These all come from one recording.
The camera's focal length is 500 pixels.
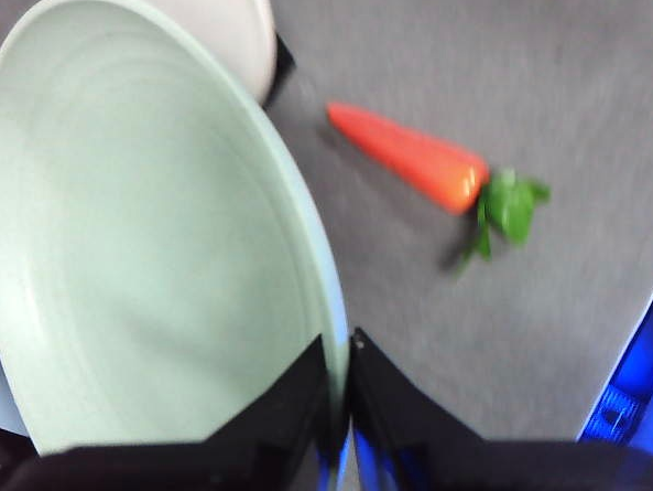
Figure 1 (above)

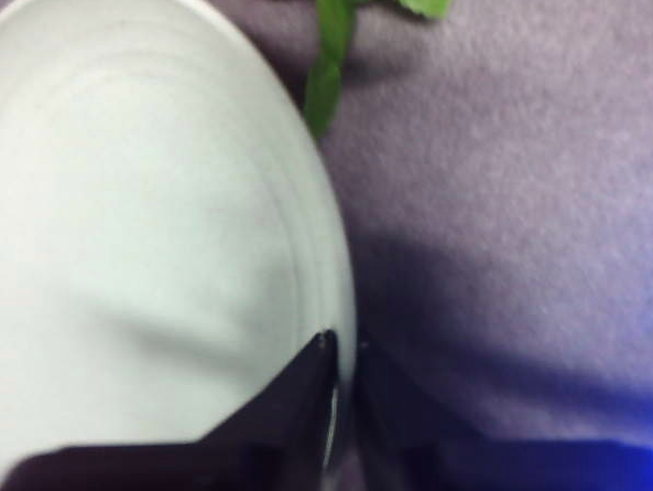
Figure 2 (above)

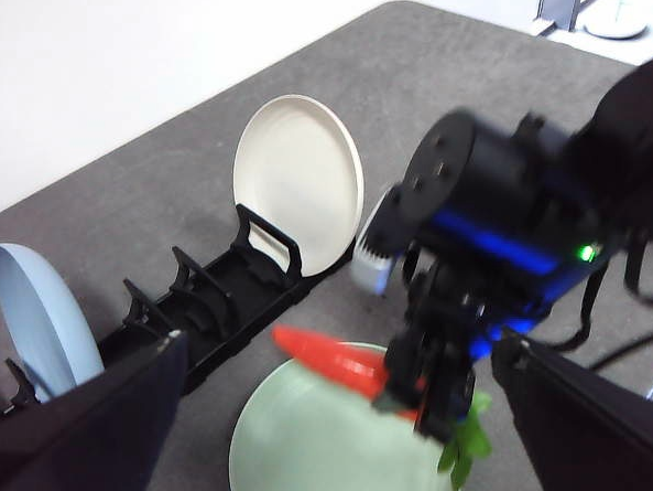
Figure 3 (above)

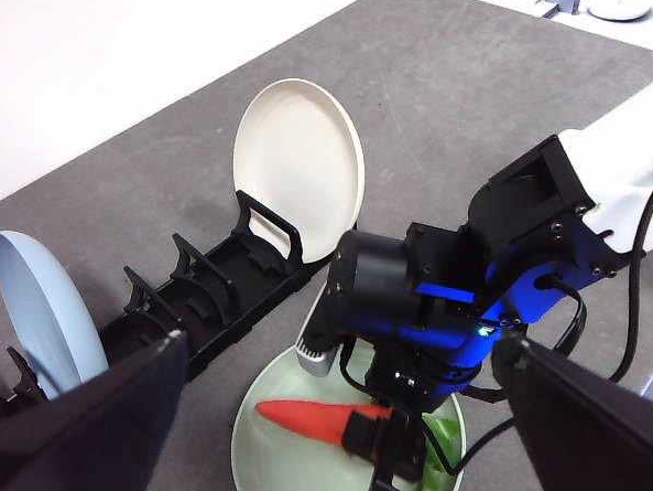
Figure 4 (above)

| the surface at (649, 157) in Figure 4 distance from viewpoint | 24.0 centimetres |
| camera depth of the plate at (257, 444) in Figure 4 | 45.2 centimetres |
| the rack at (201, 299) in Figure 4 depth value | 54.7 centimetres |
